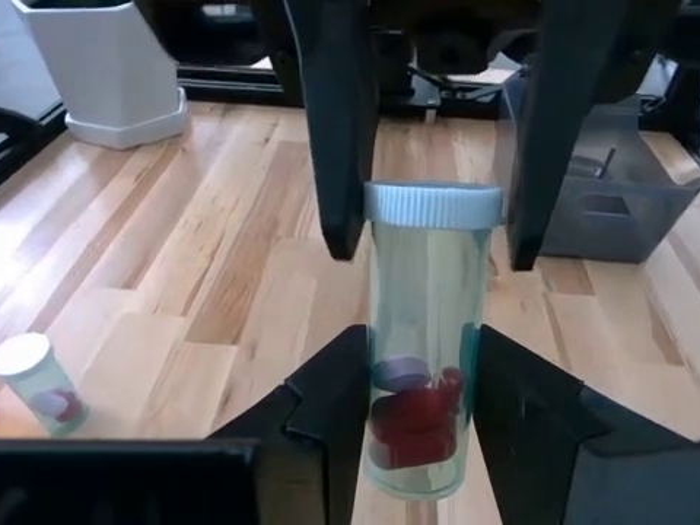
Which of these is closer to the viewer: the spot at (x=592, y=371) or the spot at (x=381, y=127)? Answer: The spot at (x=592, y=371) sits closer.
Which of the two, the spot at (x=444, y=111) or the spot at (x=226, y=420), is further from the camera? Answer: The spot at (x=444, y=111) sits farther back.
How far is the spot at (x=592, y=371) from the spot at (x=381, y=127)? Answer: I'd say 379 mm.
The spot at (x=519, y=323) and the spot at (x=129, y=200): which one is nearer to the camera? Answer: the spot at (x=519, y=323)
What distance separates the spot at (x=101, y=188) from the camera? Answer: The spot at (x=101, y=188) sits about 476 mm away.
